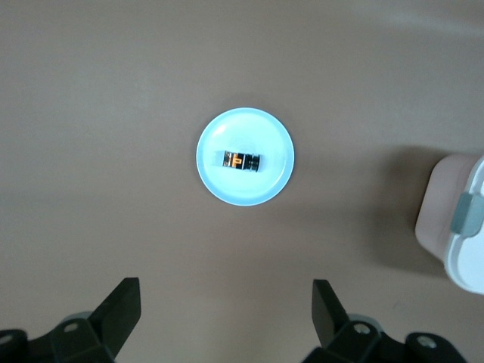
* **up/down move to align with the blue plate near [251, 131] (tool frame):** Up by 13 cm
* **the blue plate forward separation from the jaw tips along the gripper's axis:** 41 cm
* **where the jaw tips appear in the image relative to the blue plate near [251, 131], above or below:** Below
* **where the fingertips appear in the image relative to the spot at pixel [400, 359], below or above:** Above
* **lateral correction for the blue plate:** Right by 2 cm
